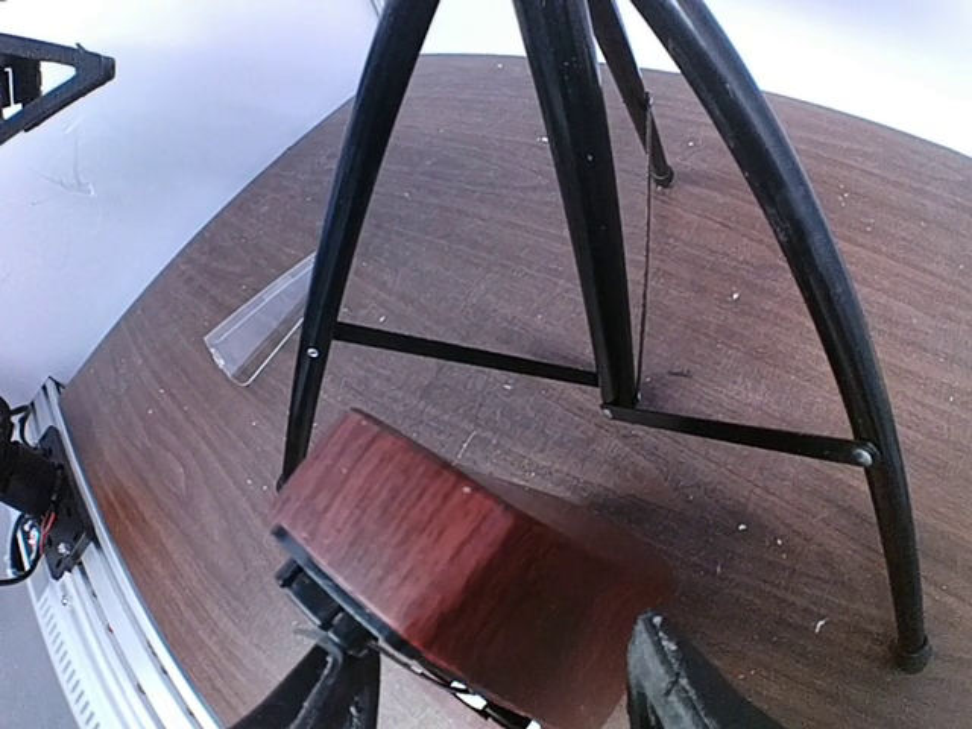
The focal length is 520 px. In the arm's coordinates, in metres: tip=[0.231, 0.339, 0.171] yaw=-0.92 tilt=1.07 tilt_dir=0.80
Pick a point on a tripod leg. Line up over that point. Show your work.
Tripod leg: pixel (555, 29)
Where the gripper would land: (501, 636)
Offset right in the image ≈ 0.033 m
Offset up in the image ≈ 0.122 m
Image right, in the arm's axes = (cos(yaw), sin(yaw)) = (cos(-0.92), sin(-0.92)) = (0.606, -0.796)
Image up, in the arm's axes = (-sin(yaw), cos(yaw)) = (0.796, 0.606)
Move = offset right × image right + offset up × image up = 0.033 × (0.606, -0.796) + 0.122 × (0.796, 0.606) = (0.117, 0.048) m
Goal = tip + move = (0.231, 0.339) + (0.117, 0.048) = (0.348, 0.387) m
Distance to move = √(0.117² + 0.048²) = 0.126 m
Lined up before moving (within 0.02 m)? 0.126 ≥ 0.02, so no
